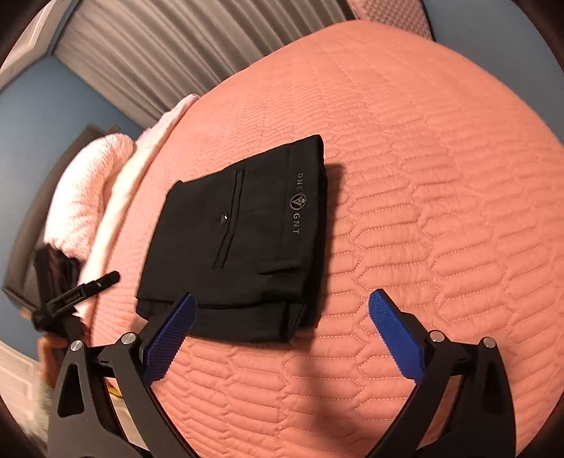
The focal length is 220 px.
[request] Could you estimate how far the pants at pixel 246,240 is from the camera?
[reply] 0.22 meters.
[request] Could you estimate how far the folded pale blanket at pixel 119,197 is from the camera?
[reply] 0.71 meters.
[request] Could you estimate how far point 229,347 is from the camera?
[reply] 0.19 meters.
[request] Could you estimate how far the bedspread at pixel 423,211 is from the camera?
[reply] 0.16 meters.
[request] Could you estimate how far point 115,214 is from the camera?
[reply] 0.64 meters.
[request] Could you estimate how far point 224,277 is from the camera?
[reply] 0.21 meters.
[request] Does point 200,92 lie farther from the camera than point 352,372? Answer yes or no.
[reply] Yes.
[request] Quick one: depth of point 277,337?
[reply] 0.15 meters.
